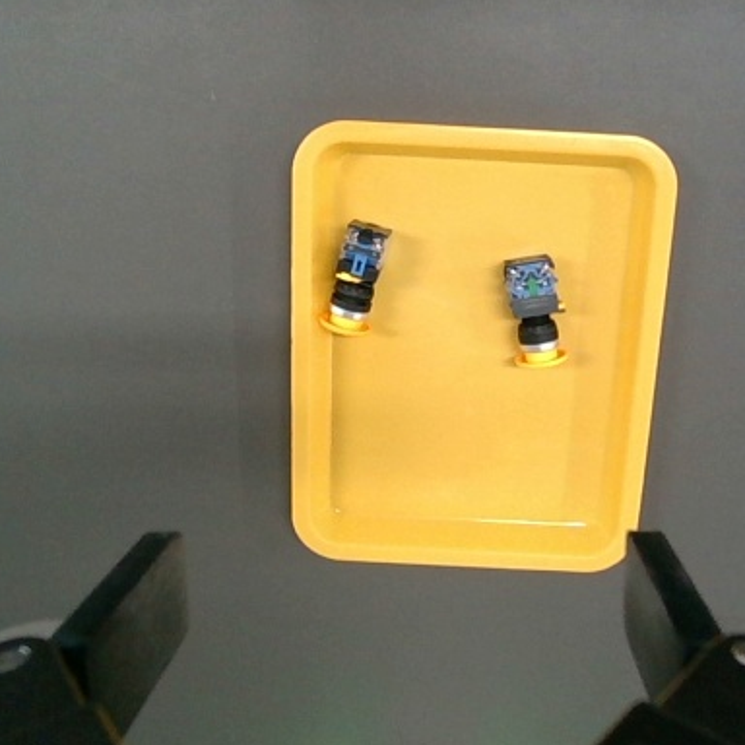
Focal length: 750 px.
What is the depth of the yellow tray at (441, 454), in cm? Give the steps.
Actual size ≈ 33.2 cm
Edges: (465, 565), (487, 129)
Size in pixels = √((487 - 465)² + (565 - 129)²) = 437 px
Distance from the camera = focal length · actual size / size in pixels = 750 · 33.2 / 437 = 57.0 cm
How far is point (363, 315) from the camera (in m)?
0.536
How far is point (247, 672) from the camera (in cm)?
64.1
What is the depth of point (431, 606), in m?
0.622
